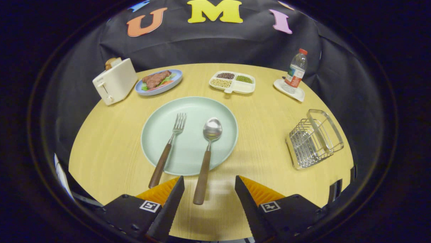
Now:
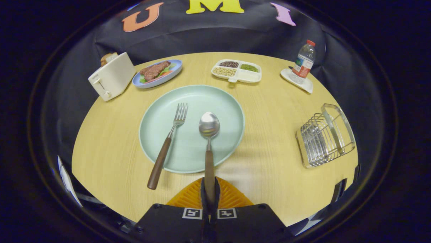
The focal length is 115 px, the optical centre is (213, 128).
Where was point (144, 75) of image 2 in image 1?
[146, 83]
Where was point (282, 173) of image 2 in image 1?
[273, 176]
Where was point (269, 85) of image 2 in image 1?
[262, 95]
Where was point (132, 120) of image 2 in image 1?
[133, 126]
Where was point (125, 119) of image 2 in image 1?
[126, 125]
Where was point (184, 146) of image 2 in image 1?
[182, 151]
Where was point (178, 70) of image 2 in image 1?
[178, 80]
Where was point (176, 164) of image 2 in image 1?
[175, 168]
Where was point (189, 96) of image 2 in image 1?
[188, 106]
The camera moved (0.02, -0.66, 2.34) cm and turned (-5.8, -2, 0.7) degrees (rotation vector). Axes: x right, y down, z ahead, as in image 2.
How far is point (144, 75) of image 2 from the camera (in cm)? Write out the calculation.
In image 1: (146, 83)
Lens distortion: too large to triangulate
Depth ≈ 31.6 cm
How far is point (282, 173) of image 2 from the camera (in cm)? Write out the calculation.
In image 1: (273, 176)
Lens distortion: too large to triangulate
Depth ≈ 15.9 cm
